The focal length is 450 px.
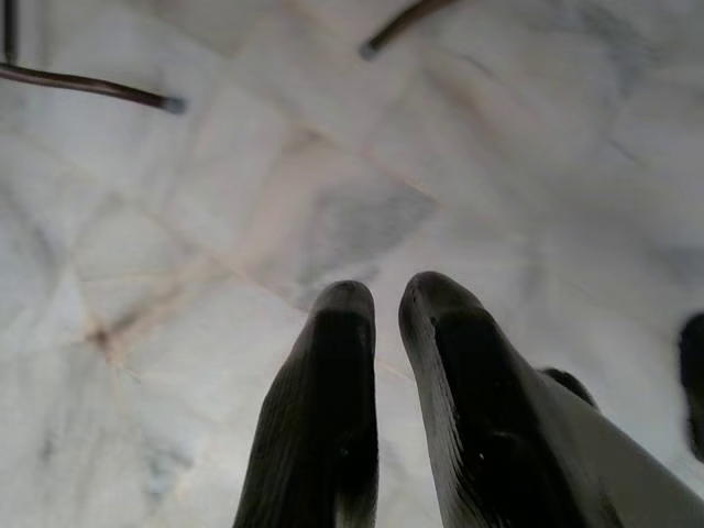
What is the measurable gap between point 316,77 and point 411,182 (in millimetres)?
265

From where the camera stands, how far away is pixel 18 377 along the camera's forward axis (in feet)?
2.59

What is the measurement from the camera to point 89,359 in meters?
0.77

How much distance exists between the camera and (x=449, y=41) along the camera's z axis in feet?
2.48

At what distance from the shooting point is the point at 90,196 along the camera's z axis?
79.4 cm

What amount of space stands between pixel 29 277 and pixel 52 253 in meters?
0.06

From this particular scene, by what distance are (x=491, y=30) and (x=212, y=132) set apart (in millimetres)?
511

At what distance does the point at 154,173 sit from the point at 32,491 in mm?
593

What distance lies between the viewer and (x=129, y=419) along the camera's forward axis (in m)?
0.74

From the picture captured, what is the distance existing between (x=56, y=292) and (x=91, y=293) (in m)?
0.07

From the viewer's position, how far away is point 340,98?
761 mm

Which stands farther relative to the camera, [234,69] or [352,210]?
[234,69]

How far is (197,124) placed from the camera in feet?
2.57

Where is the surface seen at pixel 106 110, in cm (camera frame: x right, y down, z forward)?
(-45.6, -28.3, 80.4)

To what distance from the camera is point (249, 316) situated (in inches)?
28.08

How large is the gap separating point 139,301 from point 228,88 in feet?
1.32

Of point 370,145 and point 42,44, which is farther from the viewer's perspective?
point 42,44

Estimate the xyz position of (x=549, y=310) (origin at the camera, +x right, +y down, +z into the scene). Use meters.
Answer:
(0.277, 0.064, 0.642)

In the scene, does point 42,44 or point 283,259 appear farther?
point 42,44

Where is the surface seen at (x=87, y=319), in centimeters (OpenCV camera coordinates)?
(-47.0, 9.3, 77.4)

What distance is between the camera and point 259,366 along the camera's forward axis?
70.3cm
